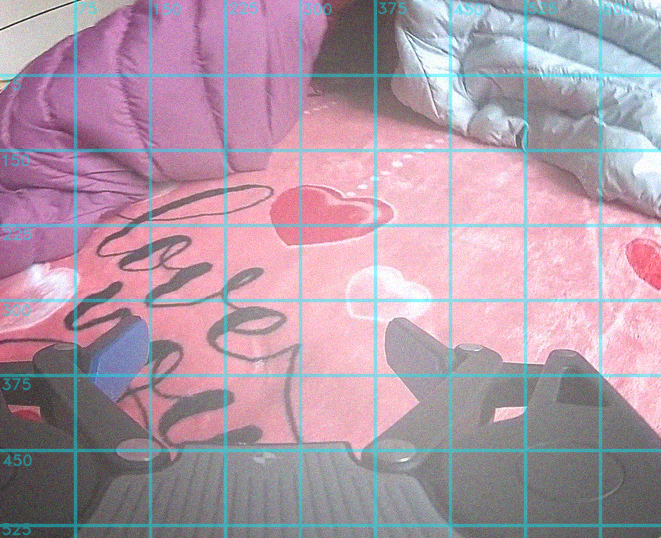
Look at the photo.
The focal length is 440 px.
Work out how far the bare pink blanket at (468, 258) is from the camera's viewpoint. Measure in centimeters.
Approx. 20.6 centimetres.

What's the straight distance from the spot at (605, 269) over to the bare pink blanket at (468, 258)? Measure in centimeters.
Approx. 7.2 centimetres.

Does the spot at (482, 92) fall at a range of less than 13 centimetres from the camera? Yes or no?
No.

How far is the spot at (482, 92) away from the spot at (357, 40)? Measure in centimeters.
Approx. 18.7 centimetres.

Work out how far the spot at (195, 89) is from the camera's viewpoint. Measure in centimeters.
Approx. 28.9 centimetres.

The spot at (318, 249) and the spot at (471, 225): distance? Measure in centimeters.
Approx. 8.3 centimetres.

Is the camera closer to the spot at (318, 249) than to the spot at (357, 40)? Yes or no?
Yes.

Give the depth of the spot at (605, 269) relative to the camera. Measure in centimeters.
Approx. 18.4 centimetres.

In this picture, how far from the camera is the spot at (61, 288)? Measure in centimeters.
Approx. 23.0 centimetres.

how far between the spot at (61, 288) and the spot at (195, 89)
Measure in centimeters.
Approx. 17.0 centimetres.

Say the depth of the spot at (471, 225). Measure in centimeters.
Approx. 22.4 centimetres.

